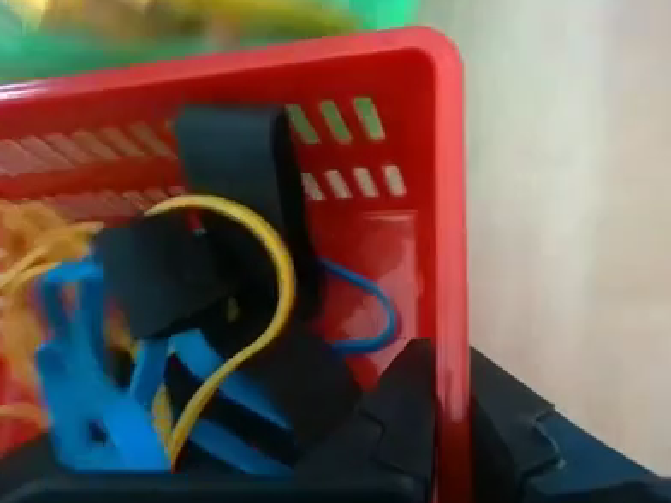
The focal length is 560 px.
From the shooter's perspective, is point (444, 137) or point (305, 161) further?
point (305, 161)

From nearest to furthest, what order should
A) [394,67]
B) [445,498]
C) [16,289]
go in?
[445,498] < [394,67] < [16,289]

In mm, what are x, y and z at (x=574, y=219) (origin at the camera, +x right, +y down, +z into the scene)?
(63, -8, 142)

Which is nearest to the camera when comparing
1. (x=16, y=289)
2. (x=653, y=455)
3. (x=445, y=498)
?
(x=445, y=498)

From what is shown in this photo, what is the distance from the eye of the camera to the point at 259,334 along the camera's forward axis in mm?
122

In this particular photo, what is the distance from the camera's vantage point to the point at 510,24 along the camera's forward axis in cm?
16.1

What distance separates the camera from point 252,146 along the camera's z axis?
4.23 inches

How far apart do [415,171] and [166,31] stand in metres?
0.085

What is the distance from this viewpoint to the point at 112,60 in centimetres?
16.5

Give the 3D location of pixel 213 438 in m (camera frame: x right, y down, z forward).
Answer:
(-0.026, 0.040, 0.120)

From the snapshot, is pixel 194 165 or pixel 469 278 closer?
pixel 194 165

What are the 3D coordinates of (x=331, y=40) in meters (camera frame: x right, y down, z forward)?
(-0.001, -0.037, 0.097)

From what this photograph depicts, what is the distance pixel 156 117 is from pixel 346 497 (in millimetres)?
99

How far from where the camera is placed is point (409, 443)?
0.209 feet

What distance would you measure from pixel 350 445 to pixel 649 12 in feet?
0.505

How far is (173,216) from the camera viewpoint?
0.117 metres

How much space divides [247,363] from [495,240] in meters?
0.072

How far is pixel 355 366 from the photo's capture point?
0.470ft

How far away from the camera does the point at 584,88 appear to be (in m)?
0.151

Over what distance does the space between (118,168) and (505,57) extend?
0.110 metres

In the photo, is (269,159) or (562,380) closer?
(269,159)

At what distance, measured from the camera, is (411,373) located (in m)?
0.085

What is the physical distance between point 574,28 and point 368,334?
10.6 cm
